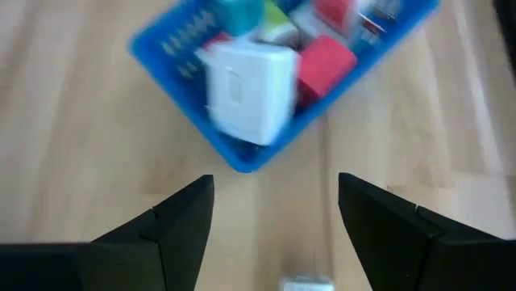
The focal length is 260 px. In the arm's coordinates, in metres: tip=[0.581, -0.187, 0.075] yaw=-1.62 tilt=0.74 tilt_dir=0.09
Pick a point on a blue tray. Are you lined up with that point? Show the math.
Blue tray: at (241, 158)
Where the gripper would land, going straight down: (285, 210)
Error right in the image: about -0.020 m
Error up in the image: about 0.020 m
Image right, in the arm's axes = (cos(yaw), sin(yaw)) = (cos(-1.62), sin(-1.62)) = (-0.049, -0.999)
Image up, in the arm's axes = (-sin(yaw), cos(yaw)) = (0.999, -0.049)
Move = error right * image right + error up * image up = -0.020 * (-0.049, -0.999) + 0.020 * (0.999, -0.049) = (0.021, 0.019) m
Goal = tip + move = (0.581, -0.187) + (0.021, 0.019) = (0.602, -0.168) m
Distance to move = sqrt(0.021^2 + 0.019^2) = 0.028 m
Lined up (within 0.02 m)? 0.028 >= 0.02, so no
